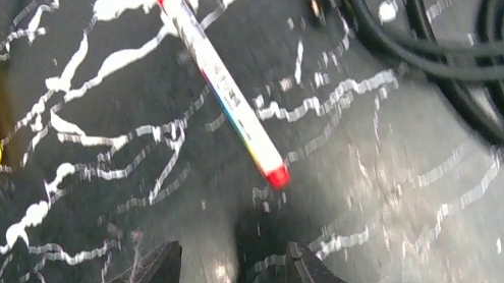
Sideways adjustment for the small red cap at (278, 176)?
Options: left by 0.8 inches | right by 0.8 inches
right by 0.8 inches
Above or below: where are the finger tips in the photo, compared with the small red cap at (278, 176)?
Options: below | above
below
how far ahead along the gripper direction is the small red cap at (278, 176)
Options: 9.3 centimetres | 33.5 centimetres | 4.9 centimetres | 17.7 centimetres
4.9 centimetres
